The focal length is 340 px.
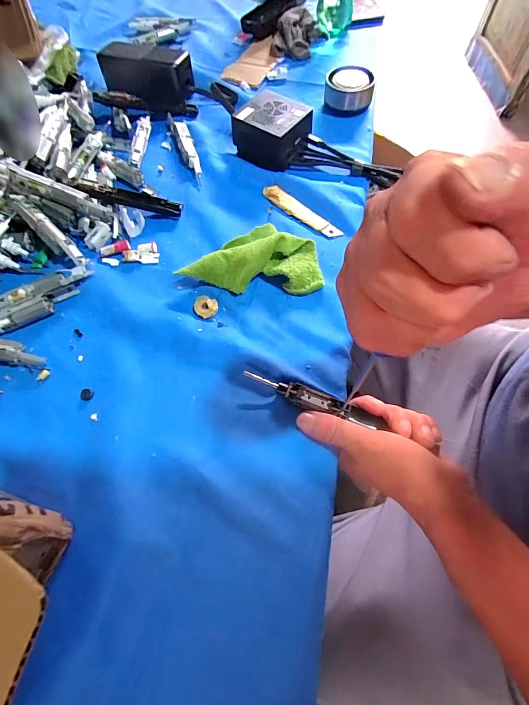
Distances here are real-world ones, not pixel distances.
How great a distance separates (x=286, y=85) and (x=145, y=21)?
1.052 feet

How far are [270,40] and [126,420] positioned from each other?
2.121 ft

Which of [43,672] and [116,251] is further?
[116,251]

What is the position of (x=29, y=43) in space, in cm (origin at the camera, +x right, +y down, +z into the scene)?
(-33.6, -44.2, 48.5)

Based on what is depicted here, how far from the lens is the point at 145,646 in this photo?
229 millimetres

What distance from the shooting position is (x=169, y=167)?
447 millimetres

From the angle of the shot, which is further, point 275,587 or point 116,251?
point 116,251

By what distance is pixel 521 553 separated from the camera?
0.228 m

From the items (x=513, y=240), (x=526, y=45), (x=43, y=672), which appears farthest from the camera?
(x=526, y=45)

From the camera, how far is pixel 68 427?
0.295 metres

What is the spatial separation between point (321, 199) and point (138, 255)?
0.220 meters

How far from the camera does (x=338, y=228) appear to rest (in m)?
0.388

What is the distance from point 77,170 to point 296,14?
0.458m

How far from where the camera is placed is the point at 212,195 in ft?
1.378

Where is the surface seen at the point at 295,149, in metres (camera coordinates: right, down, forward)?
(0.039, -0.258, 0.431)

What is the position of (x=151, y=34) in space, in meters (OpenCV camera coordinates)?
(-0.195, -0.547, 0.585)

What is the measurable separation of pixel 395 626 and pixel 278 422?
8.47 inches

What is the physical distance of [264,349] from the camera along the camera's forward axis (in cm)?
32.4

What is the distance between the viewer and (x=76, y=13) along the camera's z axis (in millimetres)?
655

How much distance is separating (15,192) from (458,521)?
516 mm

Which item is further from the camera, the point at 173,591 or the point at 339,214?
the point at 339,214

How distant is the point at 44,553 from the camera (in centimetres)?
24.0

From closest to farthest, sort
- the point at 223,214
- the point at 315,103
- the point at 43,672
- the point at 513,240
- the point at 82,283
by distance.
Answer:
the point at 513,240, the point at 43,672, the point at 82,283, the point at 223,214, the point at 315,103
